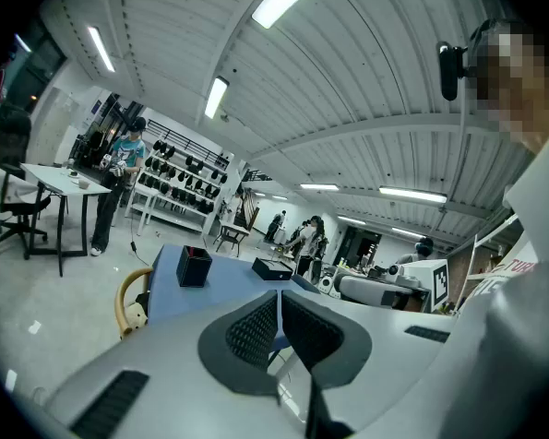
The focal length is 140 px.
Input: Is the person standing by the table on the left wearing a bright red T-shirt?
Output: No, that person's T-shirt is blue.
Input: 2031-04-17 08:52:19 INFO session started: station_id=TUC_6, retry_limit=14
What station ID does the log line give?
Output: The station ID is TUC_6.
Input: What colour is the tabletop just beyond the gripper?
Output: Blue
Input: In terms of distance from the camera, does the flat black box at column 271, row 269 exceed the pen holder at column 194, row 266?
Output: Yes.
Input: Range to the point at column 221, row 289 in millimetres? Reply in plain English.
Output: It's 495 millimetres away.
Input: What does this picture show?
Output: A gripper is in front of a table holding a dark open-topped container and a flat box, in a large workshop-like room with several people and a rack in the background.
